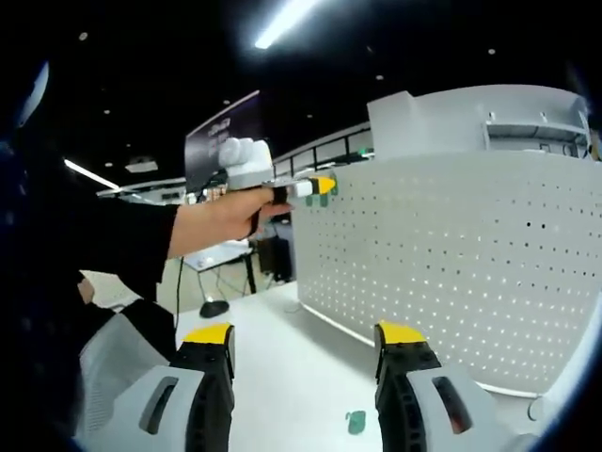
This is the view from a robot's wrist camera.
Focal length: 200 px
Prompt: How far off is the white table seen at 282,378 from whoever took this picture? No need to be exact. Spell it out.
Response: Thirty centimetres.

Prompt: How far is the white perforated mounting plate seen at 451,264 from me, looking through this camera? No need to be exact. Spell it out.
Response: Twenty-two centimetres.

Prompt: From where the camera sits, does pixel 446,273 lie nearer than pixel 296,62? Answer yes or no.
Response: Yes.

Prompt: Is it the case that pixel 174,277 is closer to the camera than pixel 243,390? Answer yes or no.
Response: No.

